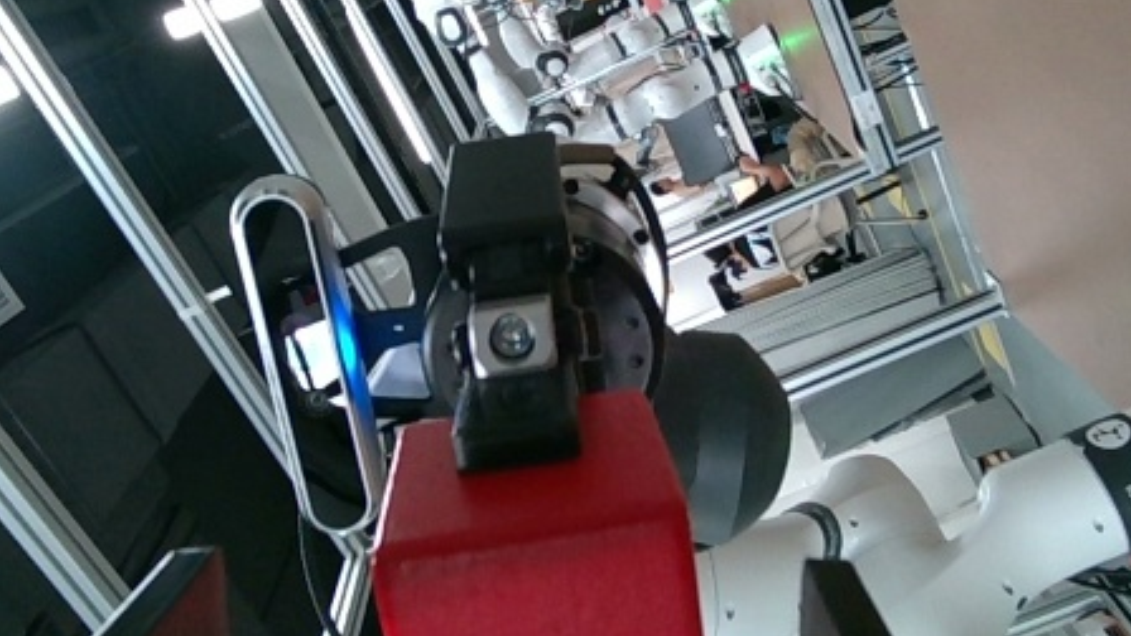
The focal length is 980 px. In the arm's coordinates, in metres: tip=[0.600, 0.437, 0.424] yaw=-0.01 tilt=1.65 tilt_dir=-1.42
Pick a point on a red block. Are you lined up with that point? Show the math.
Red block: at (541, 622)
Where the gripper would land if lowered vertically: (584, 550)
Gap right in the image ≈ 0.006 m (measured in the arm's xy plane; from this camera angle, the point appears left of the landing spot)
Gap up in the image ≈ 0.005 m (measured in the arm's xy plane; from this camera angle, the point appears below the landing spot)
Image right, in the arm's axes = (cos(yaw), sin(yaw)) = (cos(-0.01), sin(-0.01)) = (1.000, -0.010)
Image up, in the arm's axes = (-sin(yaw), cos(yaw)) = (0.010, 1.000)
Move = gap right × image right + gap up × image up = 0.006 × (1.000, -0.010) + 0.005 × (0.010, 1.000) = (0.006, 0.005) m
Goal = tip + move = (0.600, 0.437) + (0.006, 0.005) = (0.606, 0.442) m
Length of the move = √(0.006² + 0.005²) = 0.008 m
Lined up (within 0.02 m)? 0.008 < 0.02, so yes
